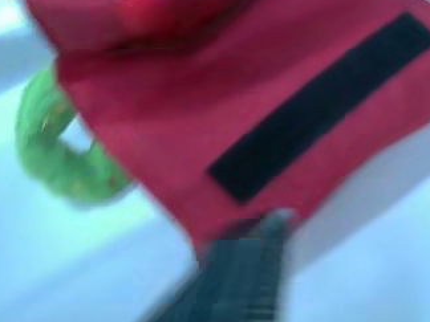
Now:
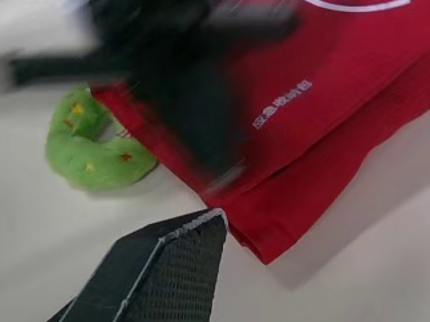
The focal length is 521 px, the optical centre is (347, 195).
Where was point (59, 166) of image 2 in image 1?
[46, 181]
